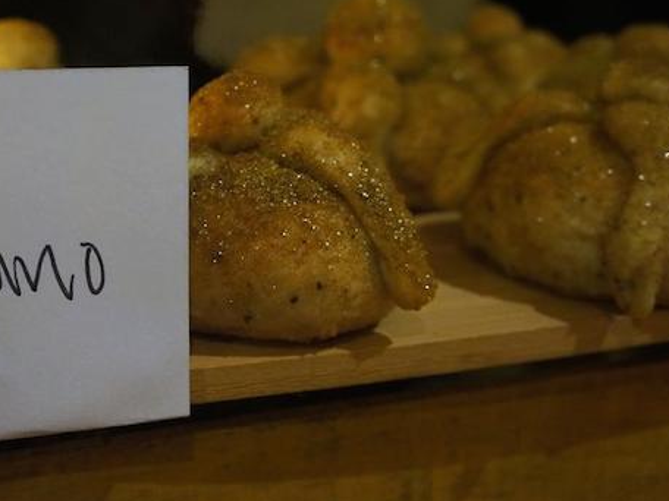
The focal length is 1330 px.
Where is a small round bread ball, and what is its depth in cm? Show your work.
Location: (376, 31)
Opposite edges: (326, 28), (424, 35)
Apparent size = sqrt((424 - 326)^2 + (35 - 28)^2) = 98 px
Real size ≈ 3.2 cm
Distance = focal length * real size / apparent size = 1330 * 3.2 / 98 = 43.4 cm
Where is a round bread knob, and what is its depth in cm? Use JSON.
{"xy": [15, 46], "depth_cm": 38.0}
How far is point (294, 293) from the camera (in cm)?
31.8
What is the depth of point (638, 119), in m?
0.354
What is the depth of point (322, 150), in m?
0.331
